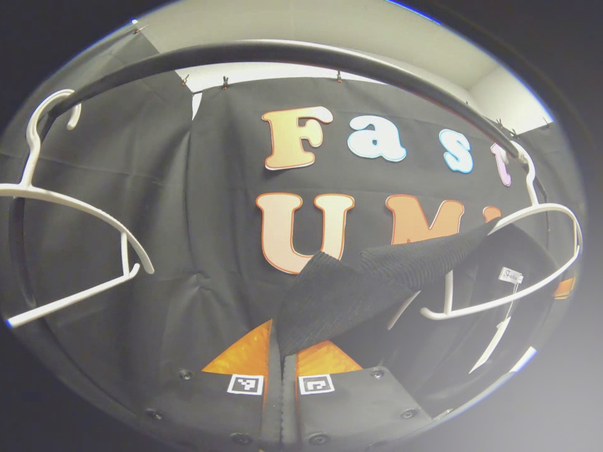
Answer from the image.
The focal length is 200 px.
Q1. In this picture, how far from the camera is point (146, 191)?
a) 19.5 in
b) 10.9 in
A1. a) 19.5 in

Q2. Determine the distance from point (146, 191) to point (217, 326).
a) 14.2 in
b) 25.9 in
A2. b) 25.9 in

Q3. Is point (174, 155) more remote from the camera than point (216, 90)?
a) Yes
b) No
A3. b) No

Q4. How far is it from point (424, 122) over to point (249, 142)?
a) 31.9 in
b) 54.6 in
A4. a) 31.9 in

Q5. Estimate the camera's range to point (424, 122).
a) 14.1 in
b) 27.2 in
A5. b) 27.2 in

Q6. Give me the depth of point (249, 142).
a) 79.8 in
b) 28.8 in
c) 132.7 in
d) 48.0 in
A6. b) 28.8 in

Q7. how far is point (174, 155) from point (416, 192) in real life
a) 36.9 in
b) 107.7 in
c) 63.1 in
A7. a) 36.9 in

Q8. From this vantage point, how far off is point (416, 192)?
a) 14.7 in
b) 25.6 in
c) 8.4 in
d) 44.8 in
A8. b) 25.6 in

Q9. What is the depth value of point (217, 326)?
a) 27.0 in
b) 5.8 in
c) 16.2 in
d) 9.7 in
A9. a) 27.0 in

